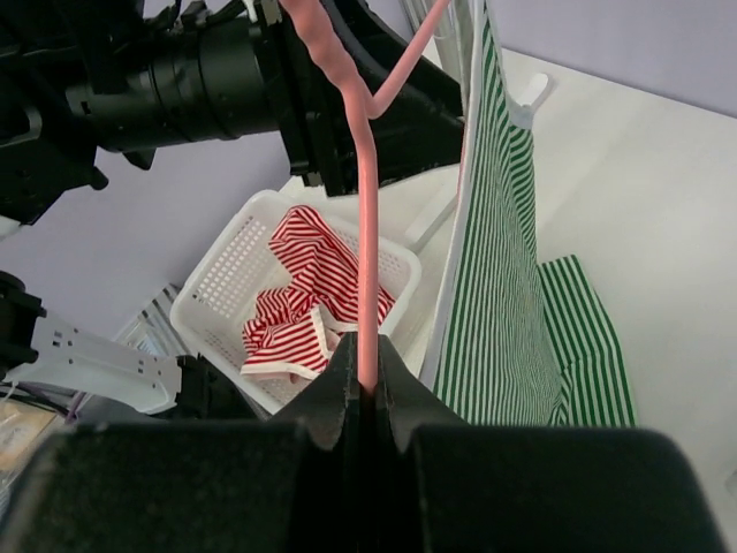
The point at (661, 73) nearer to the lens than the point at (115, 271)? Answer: Yes.
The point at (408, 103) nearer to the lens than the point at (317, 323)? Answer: Yes.
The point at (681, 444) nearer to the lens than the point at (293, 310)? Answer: Yes.
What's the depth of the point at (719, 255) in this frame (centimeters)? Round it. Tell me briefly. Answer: About 53 cm.
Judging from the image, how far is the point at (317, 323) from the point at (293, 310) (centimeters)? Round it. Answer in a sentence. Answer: They're about 6 cm apart.
